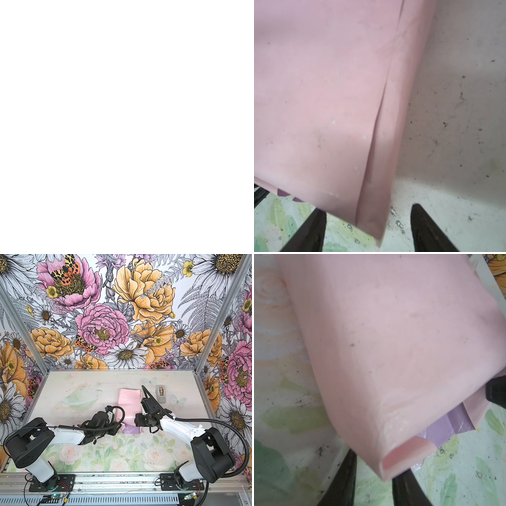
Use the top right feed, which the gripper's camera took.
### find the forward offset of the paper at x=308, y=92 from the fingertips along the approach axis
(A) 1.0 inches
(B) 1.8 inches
A

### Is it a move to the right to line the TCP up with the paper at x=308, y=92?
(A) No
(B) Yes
A

